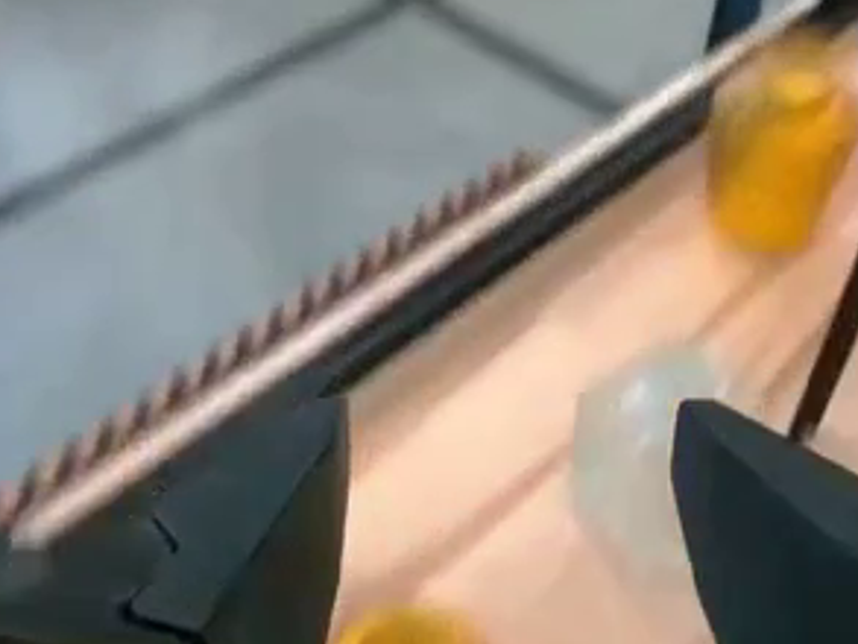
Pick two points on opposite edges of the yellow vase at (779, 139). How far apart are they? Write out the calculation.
True size ≈ 7.2 cm
Edges: (712, 106), (843, 171)
Apparent size = √((843 - 712)² + (171 - 106)²) = 146 px
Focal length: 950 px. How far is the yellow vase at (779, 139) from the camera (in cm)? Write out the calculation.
Depth = focal length · true size / apparent size = 950 · 7.2 / 146 = 46.8 cm
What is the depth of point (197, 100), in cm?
203.0
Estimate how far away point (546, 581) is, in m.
0.385
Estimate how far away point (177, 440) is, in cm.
42.1
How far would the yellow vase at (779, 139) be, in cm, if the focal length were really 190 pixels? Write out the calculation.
Depth = focal length · true size / apparent size = 190 · 7.2 / 146 = 9.4 cm
